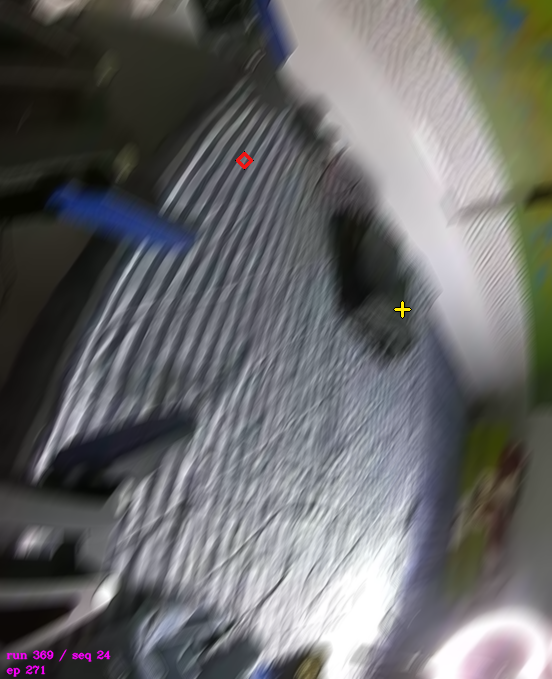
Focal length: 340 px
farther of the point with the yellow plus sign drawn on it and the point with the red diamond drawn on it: the point with the yellow plus sign drawn on it
